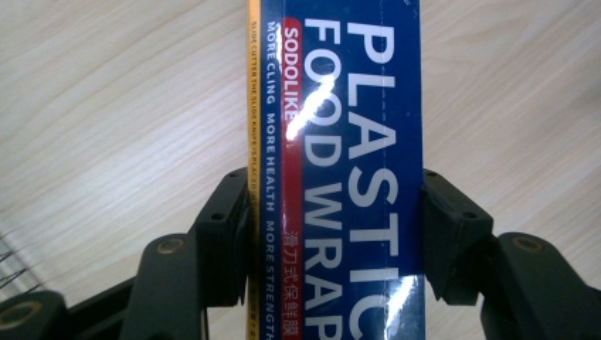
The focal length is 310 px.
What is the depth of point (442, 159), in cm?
22.6
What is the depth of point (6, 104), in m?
0.186
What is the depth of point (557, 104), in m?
0.236
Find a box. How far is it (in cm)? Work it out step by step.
Location: (336, 282)
Edge pixels: (248, 170), (421, 170)
Size in the image = 421 − 248 = 173 px
Physical size ≈ 5.0 cm
Distance = focal length × physical size / size in the image = 310 × 5.0 / 173 = 9.0 cm
